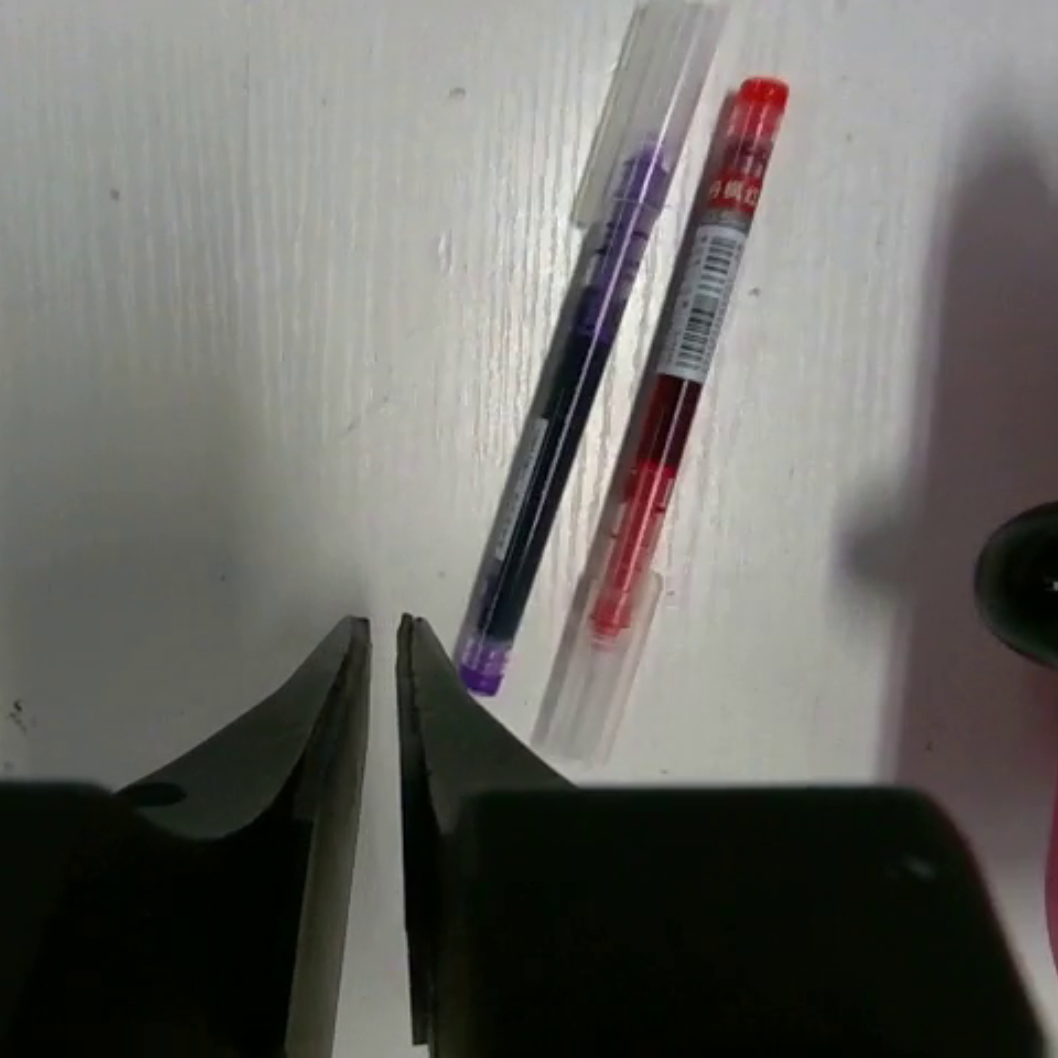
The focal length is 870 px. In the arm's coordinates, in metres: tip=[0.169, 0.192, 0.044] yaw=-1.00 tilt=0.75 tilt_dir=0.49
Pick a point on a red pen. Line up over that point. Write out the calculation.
Red pen: at (587, 695)
Going straight down, the gripper lands at: (378, 598)
Error right in the image ≈ 0.045 m
Error up in the image ≈ -0.022 m
Image right, in the arm's axes = (cos(yaw), sin(yaw)) = (cos(-1.00), sin(-1.00)) = (0.540, -0.841)
Image up, in the arm's axes = (-sin(yaw), cos(yaw)) = (0.841, 0.540)
Move = error right × image right + error up × image up = 0.045 × (0.540, -0.841) + (-0.022) × (0.841, 0.540) = (0.006, -0.050) m
Goal = tip + move = (0.169, 0.192) + (0.006, -0.050) = (0.175, 0.142) m
Length of the move = √(0.006² + (-0.050)²) = 0.050 m
Lined up to begin with (within 0.02 m)? 0.050 ≥ 0.02, so no
